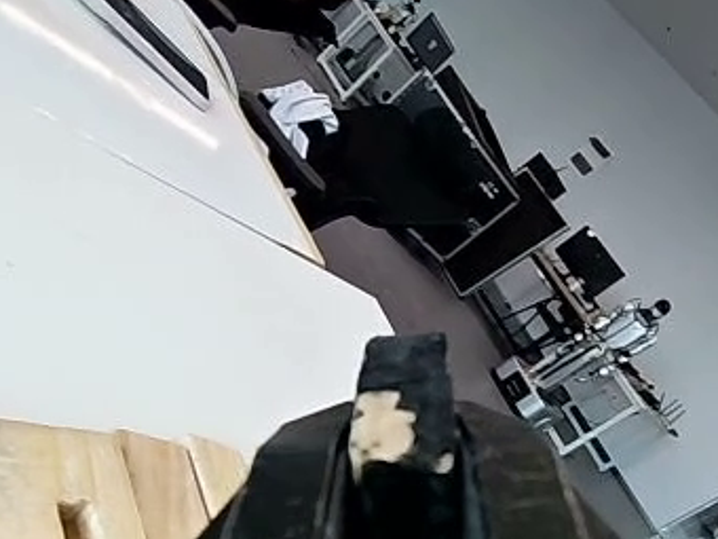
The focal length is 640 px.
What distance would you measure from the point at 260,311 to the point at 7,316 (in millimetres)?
209

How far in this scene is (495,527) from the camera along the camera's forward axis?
0.058 meters

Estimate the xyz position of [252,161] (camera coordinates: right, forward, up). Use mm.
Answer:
(-111, 715, 110)

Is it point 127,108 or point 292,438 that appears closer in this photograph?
point 292,438

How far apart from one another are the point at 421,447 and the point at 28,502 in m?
0.184

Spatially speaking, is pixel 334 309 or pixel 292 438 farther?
pixel 334 309

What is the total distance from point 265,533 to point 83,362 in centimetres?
26.9

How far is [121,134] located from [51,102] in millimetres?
55

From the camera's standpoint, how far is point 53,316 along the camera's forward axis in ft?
1.016

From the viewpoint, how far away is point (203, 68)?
770mm

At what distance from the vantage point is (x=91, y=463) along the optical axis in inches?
9.22

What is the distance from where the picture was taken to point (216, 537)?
63 mm

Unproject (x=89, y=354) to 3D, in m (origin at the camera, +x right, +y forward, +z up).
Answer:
(-0.127, 0.310, -0.041)

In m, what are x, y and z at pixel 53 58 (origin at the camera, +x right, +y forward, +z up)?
(-0.215, 0.503, 0.145)

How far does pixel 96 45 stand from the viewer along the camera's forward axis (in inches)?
22.98

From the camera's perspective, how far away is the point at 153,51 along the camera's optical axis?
65.8 cm

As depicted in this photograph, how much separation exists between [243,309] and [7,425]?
0.248m

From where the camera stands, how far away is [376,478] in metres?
0.070

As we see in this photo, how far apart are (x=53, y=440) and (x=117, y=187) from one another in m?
0.249

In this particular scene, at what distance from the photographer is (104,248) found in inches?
15.06
